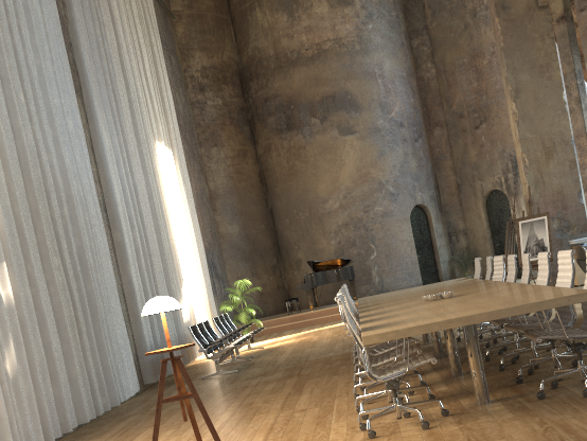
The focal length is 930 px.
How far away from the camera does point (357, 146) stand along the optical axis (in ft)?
85.1

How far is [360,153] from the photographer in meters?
25.9

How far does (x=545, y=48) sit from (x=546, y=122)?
4.91 feet

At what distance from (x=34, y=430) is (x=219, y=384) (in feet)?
13.2

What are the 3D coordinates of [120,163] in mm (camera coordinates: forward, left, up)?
(15312, 2732, 870)

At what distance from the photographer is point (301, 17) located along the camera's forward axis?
26.2 metres

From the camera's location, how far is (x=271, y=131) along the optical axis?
1061 inches

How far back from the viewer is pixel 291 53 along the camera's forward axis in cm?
2632

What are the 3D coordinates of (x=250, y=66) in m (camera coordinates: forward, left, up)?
(27.37, 1.18, 4.32)

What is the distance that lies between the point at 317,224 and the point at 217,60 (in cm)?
542

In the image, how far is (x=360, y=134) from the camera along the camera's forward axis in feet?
85.2

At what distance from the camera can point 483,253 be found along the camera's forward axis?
26.8 meters

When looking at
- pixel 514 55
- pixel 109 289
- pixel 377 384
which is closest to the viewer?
pixel 377 384

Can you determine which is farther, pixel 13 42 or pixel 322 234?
pixel 322 234

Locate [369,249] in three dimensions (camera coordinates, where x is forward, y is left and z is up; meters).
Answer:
(25.75, -2.10, -0.81)

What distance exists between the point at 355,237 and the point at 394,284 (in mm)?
1687

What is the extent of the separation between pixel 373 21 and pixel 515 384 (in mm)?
20087

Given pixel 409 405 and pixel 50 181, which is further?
pixel 50 181

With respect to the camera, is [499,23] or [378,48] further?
[378,48]

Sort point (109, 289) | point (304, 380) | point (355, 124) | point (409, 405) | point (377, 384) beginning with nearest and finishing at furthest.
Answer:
point (409, 405), point (377, 384), point (304, 380), point (109, 289), point (355, 124)

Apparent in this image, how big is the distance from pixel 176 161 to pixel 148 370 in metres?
7.31

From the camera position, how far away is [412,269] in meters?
25.9

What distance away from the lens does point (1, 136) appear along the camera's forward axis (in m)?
10.2
